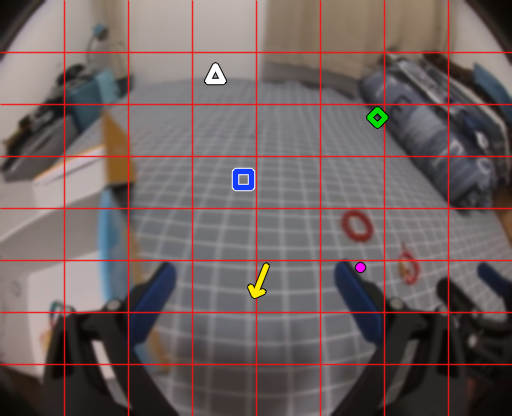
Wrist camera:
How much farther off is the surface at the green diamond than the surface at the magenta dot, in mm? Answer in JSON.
{"value_mm": 517}
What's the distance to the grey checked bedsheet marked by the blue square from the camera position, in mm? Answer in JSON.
{"value_mm": 435}
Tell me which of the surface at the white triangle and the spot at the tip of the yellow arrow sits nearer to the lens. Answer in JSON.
{"value": "spot at the tip of the yellow arrow"}
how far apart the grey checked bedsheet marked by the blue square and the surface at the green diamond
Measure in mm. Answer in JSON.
{"value_mm": 876}
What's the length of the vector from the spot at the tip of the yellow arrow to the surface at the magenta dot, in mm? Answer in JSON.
{"value_mm": 186}
